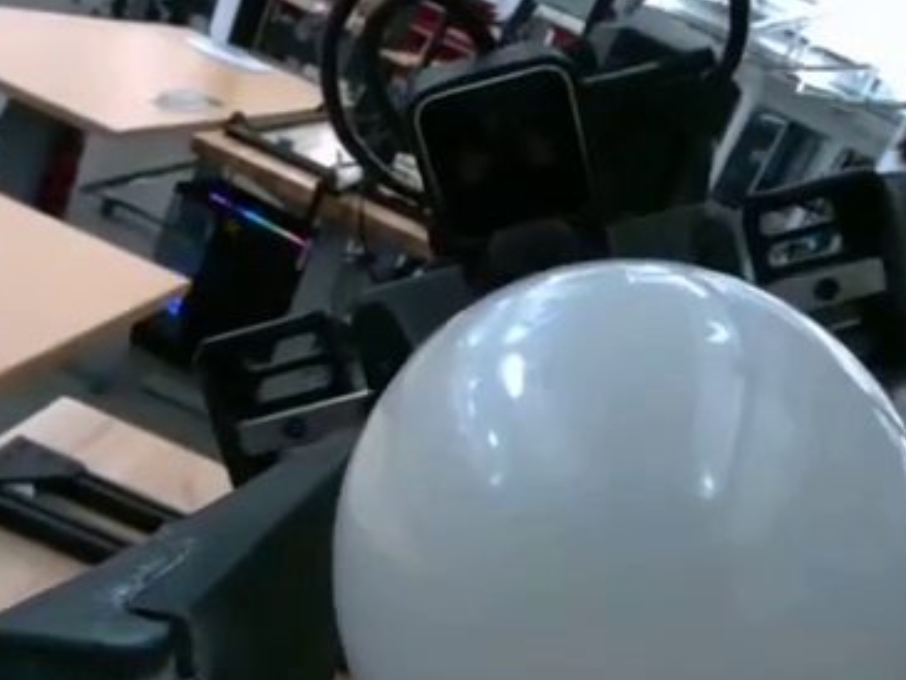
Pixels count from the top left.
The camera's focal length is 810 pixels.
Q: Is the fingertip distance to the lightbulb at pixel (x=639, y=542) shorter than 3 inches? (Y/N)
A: Y.
